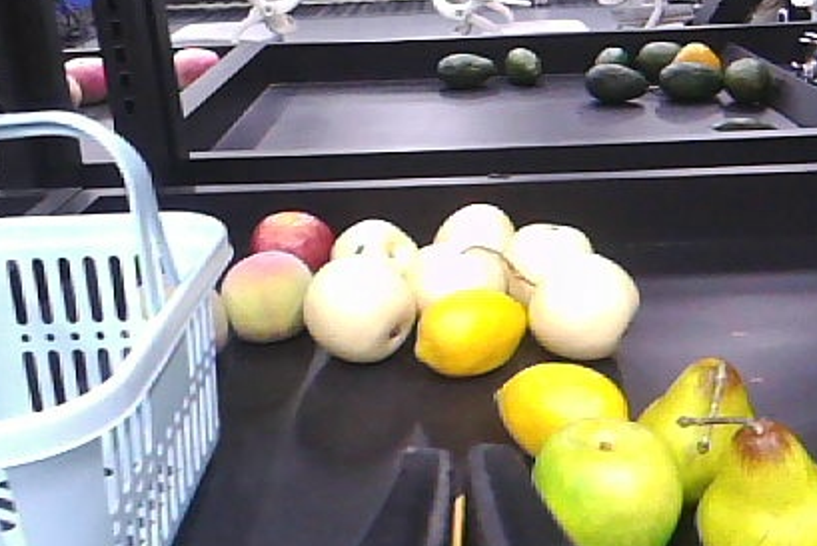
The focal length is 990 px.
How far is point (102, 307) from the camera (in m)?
0.656
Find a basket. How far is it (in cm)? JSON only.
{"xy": [70, 447], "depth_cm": 40.1}
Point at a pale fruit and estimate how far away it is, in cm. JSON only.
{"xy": [360, 305], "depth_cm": 73.2}
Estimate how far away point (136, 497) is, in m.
0.486
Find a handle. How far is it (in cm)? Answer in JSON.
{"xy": [48, 121], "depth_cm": 47.0}
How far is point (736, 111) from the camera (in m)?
1.435
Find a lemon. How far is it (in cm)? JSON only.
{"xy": [470, 331], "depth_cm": 71.1}
